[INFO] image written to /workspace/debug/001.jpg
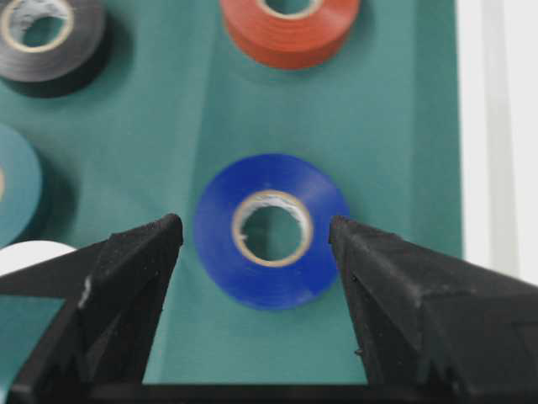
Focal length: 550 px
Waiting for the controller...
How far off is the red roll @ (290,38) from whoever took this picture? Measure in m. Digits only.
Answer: 0.285
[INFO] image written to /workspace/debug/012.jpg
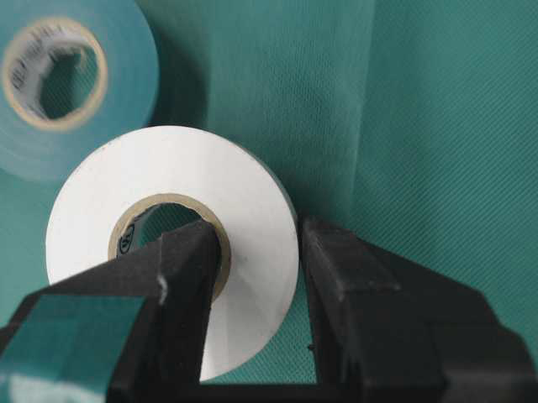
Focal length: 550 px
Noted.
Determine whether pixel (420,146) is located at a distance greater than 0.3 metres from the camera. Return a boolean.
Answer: false
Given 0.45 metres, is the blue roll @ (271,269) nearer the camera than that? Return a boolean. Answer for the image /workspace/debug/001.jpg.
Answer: true
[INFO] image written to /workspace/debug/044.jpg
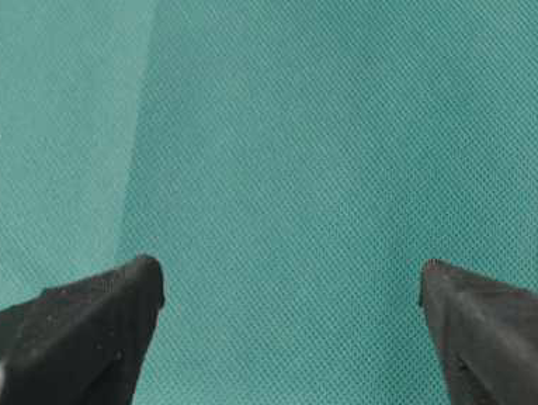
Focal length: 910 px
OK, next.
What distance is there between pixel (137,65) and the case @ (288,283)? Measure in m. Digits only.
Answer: 0.075
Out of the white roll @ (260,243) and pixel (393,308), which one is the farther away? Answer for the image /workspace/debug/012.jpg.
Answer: white roll @ (260,243)
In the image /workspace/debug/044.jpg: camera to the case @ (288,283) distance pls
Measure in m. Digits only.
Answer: 0.247
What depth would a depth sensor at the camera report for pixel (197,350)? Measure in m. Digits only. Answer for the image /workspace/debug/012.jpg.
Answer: 0.131
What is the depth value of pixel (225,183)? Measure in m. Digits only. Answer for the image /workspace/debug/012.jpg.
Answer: 0.147
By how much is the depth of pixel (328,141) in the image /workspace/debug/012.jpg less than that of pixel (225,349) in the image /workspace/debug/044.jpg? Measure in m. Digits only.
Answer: 0.050
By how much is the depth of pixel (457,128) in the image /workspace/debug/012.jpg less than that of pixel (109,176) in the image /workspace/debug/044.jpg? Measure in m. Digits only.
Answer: 0.066
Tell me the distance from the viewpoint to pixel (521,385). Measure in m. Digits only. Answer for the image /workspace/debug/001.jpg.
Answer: 0.079
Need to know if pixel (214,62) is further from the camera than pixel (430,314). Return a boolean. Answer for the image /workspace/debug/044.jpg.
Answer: true
